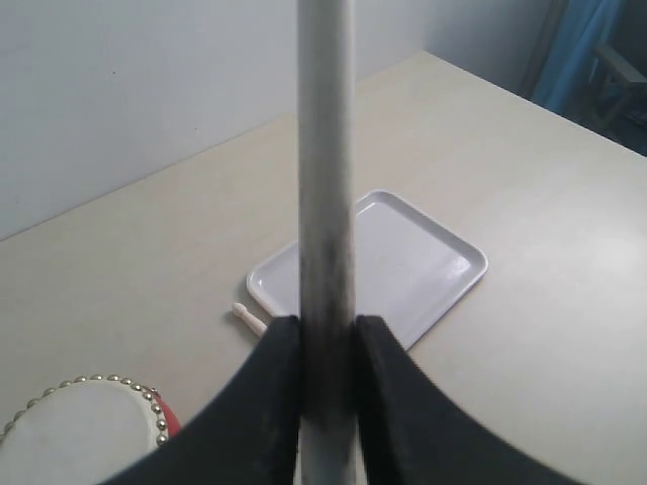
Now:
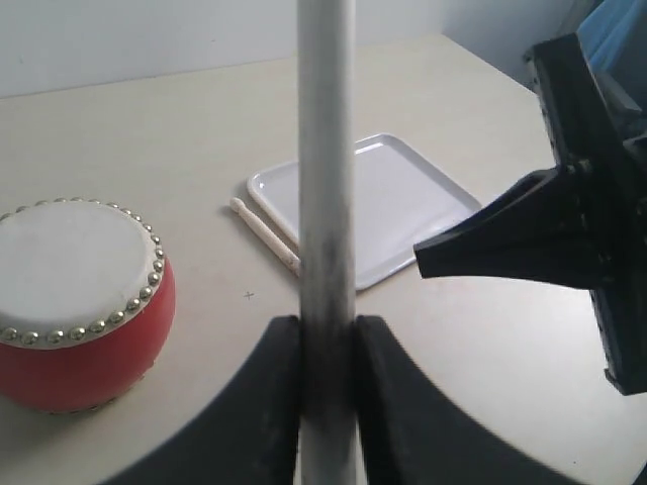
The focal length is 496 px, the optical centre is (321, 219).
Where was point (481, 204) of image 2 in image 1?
[478, 250]
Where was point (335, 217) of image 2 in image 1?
moved
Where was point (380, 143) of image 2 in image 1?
[373, 203]
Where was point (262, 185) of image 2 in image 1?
[261, 282]
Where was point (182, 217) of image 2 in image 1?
[188, 334]
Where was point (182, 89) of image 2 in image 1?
[173, 183]
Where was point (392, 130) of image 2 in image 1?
[385, 186]
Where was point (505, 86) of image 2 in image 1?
[496, 100]
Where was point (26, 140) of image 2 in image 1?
[35, 279]
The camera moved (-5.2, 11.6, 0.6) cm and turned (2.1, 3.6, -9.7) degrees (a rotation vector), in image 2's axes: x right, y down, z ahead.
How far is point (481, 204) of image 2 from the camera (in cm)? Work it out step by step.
Match in image 1: (478, 250)
Lens distortion: small
With the camera's turn undone = (478, 250) rotated by (-2.1, -3.6, 9.7) degrees = (436, 291)
Disparity in y = 291 - 204 = 87 px
Pixels from centre = 291 - 219 = 72 px
Depth = (focal length * move down - pixels from centre * move ahead) / disparity = (496 * 11.6 - 72 * 0.6) / 87 = (5753.6 - 43.2) / 87 = 5710.4 / 87 = 65.6 cm
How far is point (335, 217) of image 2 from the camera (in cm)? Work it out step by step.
Match in image 1: it moved, so can't triangulate
Depth by eye ~ 10.6 cm
